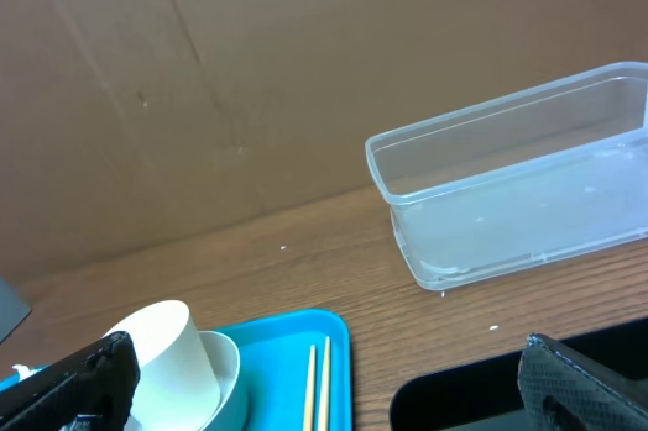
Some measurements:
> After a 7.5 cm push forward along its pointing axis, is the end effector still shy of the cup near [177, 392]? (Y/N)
Y.
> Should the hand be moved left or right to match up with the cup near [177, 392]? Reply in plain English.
Measured against the claw, the cup near [177, 392] lies left.
